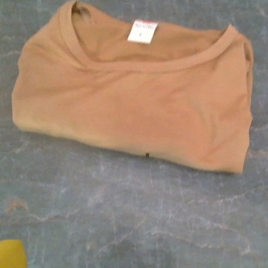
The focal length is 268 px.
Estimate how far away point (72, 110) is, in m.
0.25
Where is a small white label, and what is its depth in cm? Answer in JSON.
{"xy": [142, 31], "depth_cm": 27.2}
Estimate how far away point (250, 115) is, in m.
0.27
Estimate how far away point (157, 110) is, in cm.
26.3
